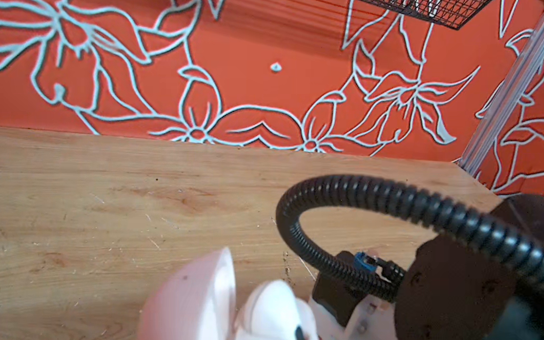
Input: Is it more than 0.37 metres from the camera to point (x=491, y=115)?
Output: yep
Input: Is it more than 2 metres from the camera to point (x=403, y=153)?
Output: nope
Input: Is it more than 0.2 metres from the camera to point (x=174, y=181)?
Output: yep
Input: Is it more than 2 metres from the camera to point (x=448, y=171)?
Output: nope
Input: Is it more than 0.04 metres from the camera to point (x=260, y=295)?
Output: yep
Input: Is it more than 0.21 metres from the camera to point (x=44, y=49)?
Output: yep
